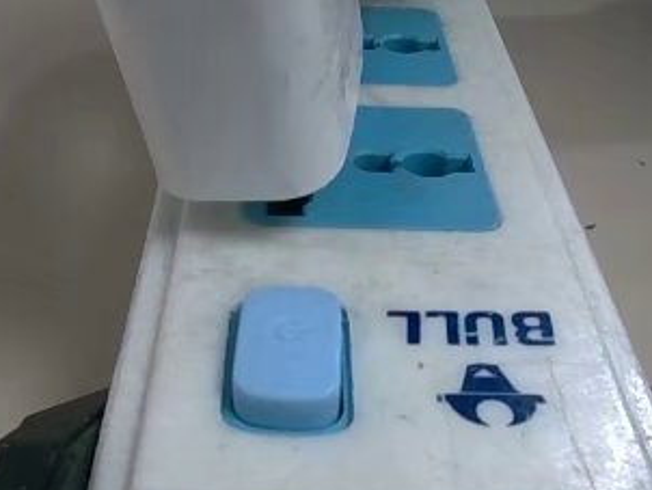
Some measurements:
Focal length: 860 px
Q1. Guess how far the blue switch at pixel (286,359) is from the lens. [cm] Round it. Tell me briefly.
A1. Its depth is about 8 cm.

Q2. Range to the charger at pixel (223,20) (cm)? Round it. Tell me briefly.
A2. Maybe 8 cm.

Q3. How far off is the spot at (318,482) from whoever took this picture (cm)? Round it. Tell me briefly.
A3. About 8 cm.

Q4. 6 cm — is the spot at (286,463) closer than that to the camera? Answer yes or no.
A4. No.

